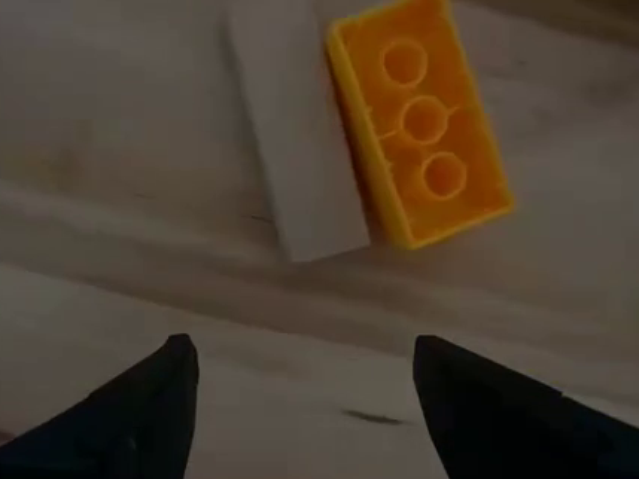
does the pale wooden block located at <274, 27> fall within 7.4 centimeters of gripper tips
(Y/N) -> N.
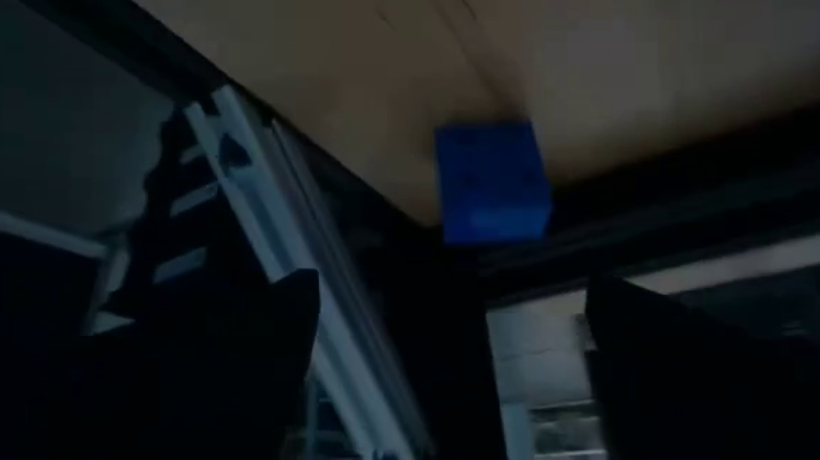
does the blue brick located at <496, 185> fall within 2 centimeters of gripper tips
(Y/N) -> N.
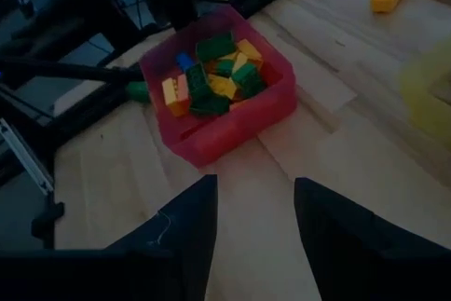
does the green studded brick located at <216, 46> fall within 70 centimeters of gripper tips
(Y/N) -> Y.
